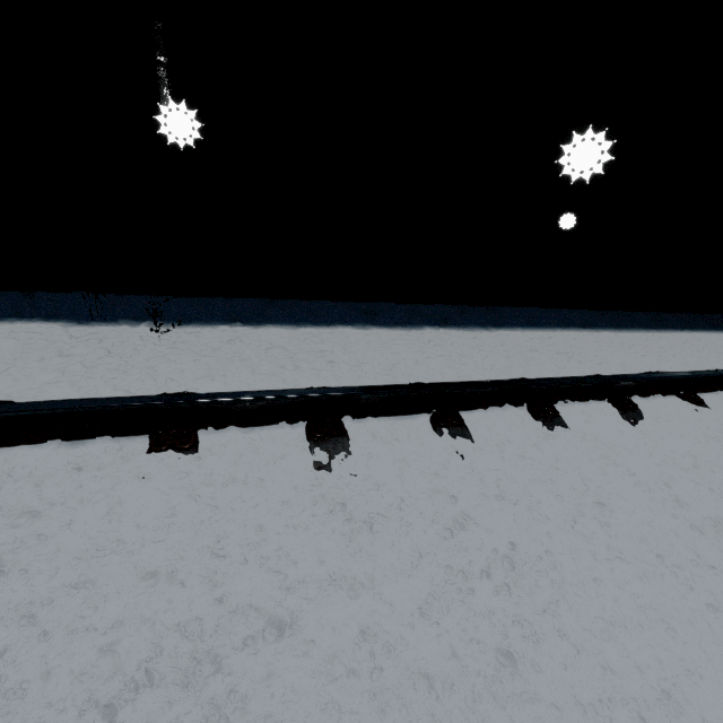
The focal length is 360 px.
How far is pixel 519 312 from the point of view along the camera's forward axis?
4.48m

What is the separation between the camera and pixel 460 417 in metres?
2.48

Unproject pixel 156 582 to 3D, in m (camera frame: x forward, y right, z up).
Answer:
(1.44, -0.82, -0.88)

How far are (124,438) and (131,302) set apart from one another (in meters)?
1.72

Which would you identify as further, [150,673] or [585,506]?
[585,506]

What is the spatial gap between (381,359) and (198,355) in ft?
4.53

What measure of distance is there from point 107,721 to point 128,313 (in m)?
2.67

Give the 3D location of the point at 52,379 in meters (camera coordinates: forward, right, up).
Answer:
(2.13, -1.82, -0.10)

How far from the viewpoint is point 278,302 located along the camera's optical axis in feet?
11.9

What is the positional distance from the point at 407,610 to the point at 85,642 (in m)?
1.19

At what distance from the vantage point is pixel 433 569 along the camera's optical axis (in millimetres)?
1680

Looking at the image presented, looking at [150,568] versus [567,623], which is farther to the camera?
[567,623]

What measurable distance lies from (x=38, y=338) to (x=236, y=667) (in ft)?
8.12

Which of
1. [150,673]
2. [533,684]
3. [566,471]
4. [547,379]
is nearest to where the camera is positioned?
[150,673]

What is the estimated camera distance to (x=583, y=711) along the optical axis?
4.38ft

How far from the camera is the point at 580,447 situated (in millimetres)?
2523

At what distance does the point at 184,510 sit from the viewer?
1.68 m

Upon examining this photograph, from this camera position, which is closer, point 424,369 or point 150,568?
point 150,568

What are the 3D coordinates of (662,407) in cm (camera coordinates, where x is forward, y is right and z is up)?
(312, 260, -40)

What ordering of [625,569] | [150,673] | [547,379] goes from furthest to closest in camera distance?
[547,379], [625,569], [150,673]

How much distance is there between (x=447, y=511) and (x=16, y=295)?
3.66 meters

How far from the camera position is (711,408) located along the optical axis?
10.7 feet

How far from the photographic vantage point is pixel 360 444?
7.16ft
